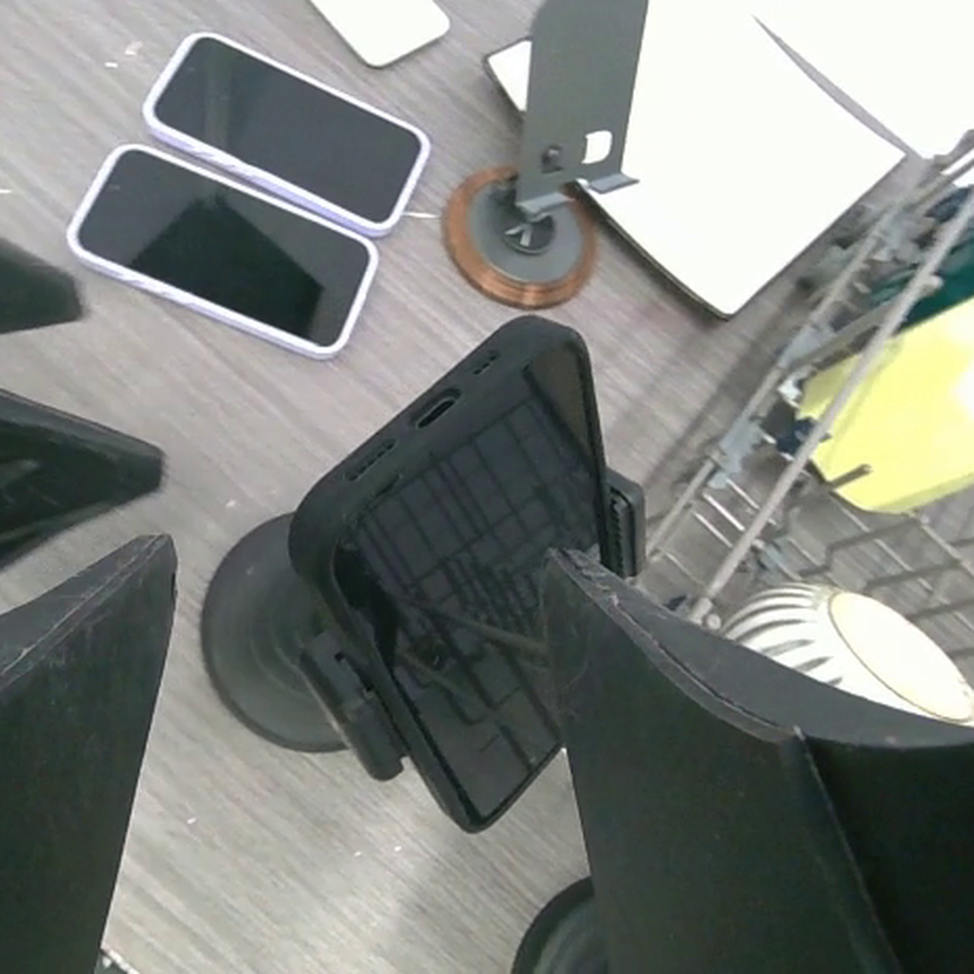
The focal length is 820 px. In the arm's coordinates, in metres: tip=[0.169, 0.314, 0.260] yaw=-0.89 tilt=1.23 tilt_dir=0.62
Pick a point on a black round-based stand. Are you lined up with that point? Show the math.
Black round-based stand: at (262, 613)
Where the gripper would land, going straight down: (347, 579)
Offset right in the image ~ -0.004 m
Offset up in the image ~ 0.033 m (as if seen from straight overhead; perspective puts the point's pixel below the landing spot)
Image right, in the arm's axes = (cos(yaw), sin(yaw)) = (cos(-0.89), sin(-0.89)) = (0.629, -0.777)
Image up, in the arm's axes = (-sin(yaw), cos(yaw)) = (0.777, 0.629)
Move = offset right * image right + offset up * image up = -0.004 * (0.629, -0.777) + 0.033 * (0.777, 0.629) = (0.023, 0.024) m
New position = tip + move = (0.169, 0.314) + (0.023, 0.024) = (0.192, 0.338) m
Distance to move = sqrt(0.023**2 + 0.024**2) = 0.033 m
Lined up (within 0.02 m)? 0.033 >= 0.02, so no
